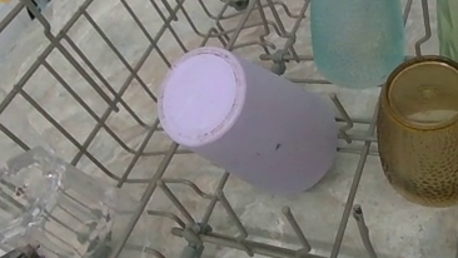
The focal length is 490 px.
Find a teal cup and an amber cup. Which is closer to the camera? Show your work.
Teal cup: at (356, 11), depth ≈ 33.8 cm
Amber cup: at (434, 128), depth ≈ 25.9 cm
Depths: 25.9 < 33.8
Closer to the camera: amber cup
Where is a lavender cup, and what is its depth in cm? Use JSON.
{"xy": [255, 120], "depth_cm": 28.4}
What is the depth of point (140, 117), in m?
0.549
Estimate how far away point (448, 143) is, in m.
0.262
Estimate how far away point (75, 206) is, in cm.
32.1
